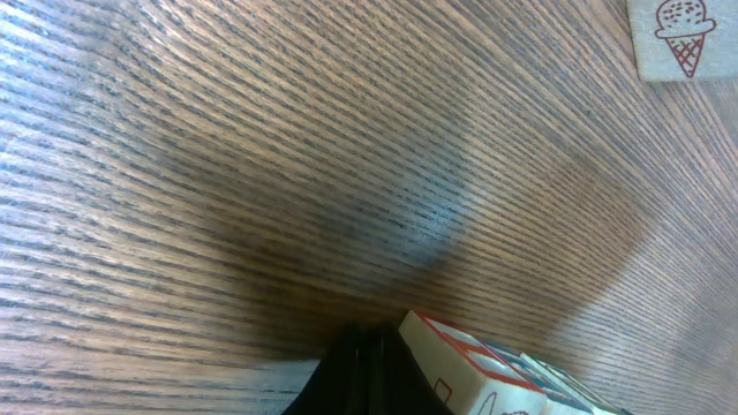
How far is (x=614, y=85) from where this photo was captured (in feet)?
0.39

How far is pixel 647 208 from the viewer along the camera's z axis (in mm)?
151

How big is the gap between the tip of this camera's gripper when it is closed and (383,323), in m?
0.008

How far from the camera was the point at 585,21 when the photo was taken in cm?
10.6

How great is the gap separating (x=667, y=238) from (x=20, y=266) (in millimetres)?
218

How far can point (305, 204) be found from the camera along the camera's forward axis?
0.269 ft

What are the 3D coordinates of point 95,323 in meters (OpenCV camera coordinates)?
(-0.052, 0.021, 0.069)

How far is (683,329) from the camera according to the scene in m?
0.21

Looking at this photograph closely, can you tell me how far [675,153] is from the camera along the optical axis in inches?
5.90

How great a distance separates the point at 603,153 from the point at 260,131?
11.4cm

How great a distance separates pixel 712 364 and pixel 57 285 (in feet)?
1.14

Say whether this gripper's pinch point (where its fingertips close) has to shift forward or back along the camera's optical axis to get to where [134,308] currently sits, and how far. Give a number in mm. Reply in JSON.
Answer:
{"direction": "back", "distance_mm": 24}

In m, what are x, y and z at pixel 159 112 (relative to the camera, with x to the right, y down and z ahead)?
(-0.037, -0.017, 0.065)

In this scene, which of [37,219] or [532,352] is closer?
[37,219]

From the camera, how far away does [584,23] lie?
10.6 cm

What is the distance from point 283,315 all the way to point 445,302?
0.05 metres

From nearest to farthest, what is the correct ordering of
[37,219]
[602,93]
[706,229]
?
1. [37,219]
2. [602,93]
3. [706,229]

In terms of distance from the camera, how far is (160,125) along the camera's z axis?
0.07 meters

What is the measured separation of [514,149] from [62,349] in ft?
0.37

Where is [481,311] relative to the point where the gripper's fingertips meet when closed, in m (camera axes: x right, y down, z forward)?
(0.036, -0.001, 0.024)

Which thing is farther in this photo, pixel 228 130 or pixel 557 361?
pixel 557 361

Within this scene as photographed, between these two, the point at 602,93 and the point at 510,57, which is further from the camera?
the point at 602,93

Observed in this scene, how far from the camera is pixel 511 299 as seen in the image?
12.5 centimetres

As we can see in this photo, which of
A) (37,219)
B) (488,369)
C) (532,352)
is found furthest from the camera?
(532,352)

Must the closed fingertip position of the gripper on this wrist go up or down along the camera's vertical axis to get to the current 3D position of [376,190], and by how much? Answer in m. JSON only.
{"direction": "up", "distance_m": 0.038}

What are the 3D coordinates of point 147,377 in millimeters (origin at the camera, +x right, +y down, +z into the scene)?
(-46, 35, 76)
